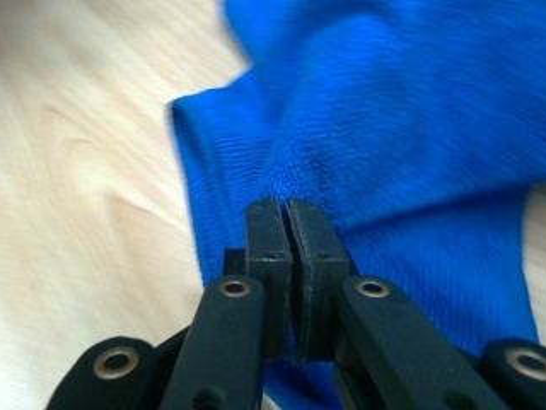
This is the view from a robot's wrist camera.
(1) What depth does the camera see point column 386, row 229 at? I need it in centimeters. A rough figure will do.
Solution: Approx. 12 centimeters
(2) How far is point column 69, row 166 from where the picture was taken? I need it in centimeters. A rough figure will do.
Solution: Approx. 16 centimeters
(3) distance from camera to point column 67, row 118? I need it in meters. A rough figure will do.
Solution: Approx. 0.18 meters
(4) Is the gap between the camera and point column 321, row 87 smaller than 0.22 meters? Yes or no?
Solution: Yes
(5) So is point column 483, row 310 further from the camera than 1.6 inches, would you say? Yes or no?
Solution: Yes
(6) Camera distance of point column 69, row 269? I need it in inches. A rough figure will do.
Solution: Approx. 5 inches
